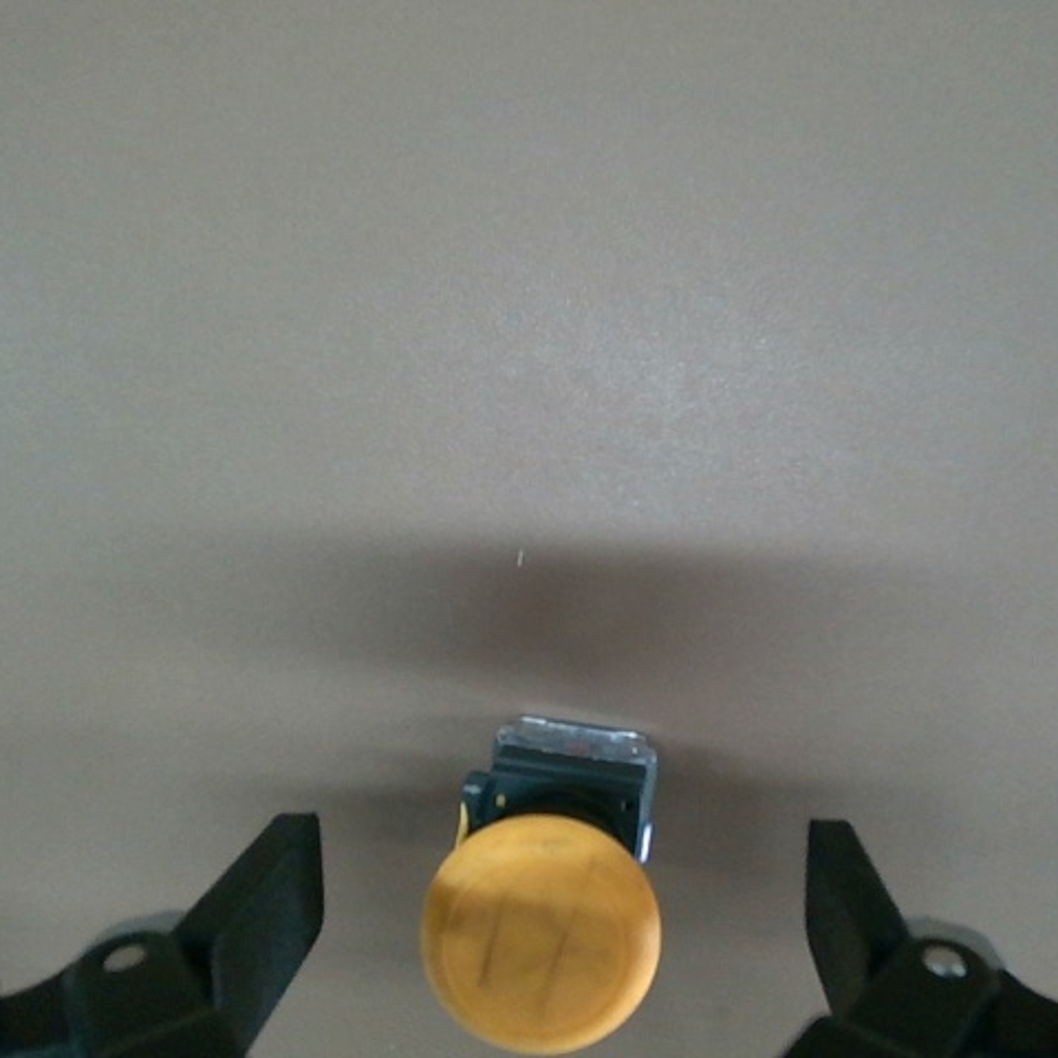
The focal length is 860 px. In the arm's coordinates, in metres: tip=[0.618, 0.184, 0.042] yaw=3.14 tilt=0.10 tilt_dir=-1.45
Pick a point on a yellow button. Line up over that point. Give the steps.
Yellow button: pixel (541, 929)
Spot straight below the gripper: (573, 842)
Error right in the picture: about -0.003 m
Error up in the picture: about -0.001 m
Picture right, in the arm's axes = (cos(yaw), sin(yaw)) = (cos(3.14), sin(3.14)) = (-1.000, 0.002)
Picture up, in the arm's axes = (-sin(yaw), cos(yaw)) = (-0.002, -1.000)
Move = error right * picture right + error up * picture up = -0.003 * (-1.000, 0.002) + (-0.001) * (-0.002, -1.000) = (0.003, 0.001) m
Goal = tip + move = (0.618, 0.184) + (0.003, 0.001) = (0.621, 0.185) m
Distance to move = sqrt(0.003^2 + 0.001^2) = 0.003 m
Already lined up (within 0.02 m)? 0.003 < 0.02, so yes
